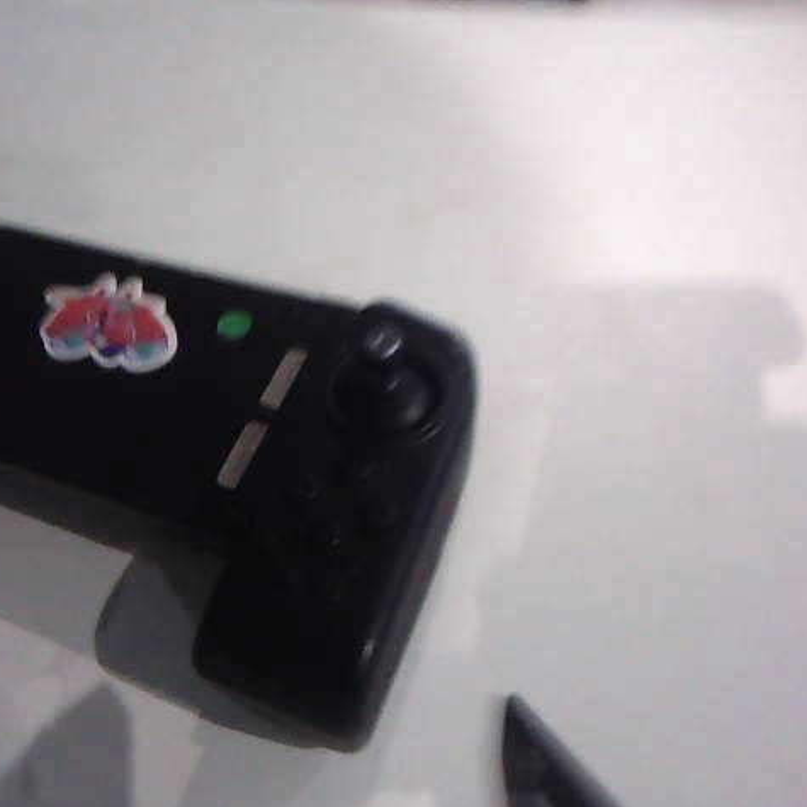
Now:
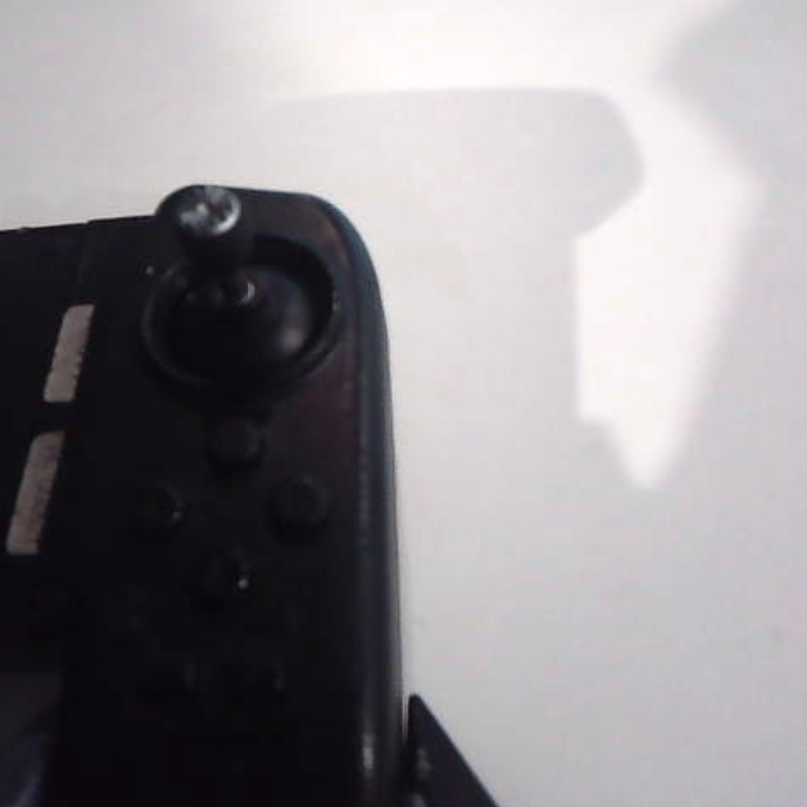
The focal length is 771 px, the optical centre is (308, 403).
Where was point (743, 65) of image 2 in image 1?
out of view
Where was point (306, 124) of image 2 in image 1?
[558, 242]
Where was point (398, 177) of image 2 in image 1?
[614, 292]
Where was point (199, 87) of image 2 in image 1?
[489, 199]
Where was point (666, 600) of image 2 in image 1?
[725, 598]
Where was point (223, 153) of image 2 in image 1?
[495, 246]
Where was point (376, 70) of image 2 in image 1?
[618, 218]
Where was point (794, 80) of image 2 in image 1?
out of view
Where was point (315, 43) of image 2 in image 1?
[578, 190]
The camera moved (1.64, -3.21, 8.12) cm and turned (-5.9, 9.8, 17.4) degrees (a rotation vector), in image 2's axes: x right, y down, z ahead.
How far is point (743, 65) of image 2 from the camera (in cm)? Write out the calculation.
Match in image 1: out of view, so can't triangulate
Estimated depth ≈ 17.1 cm
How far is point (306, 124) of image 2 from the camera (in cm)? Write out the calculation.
Match in image 1: (558, 242)
Lens distortion: small
Corrected for the turn = (558, 242) rotated by (5.9, -9.8, -17.4) degrees = (355, 117)
Parallax in x = 355 − 306 = 49 px
Pixels from centre = 355 − 308 = 47 px
Depth = (focal length × move right − pixels from centre × move ahead) / parallax = (771 × 1.64 − 47 × 8.12) / 49 = (1264.44 − 381.64) / 49 = 882.8 / 49 = 18.0 cm
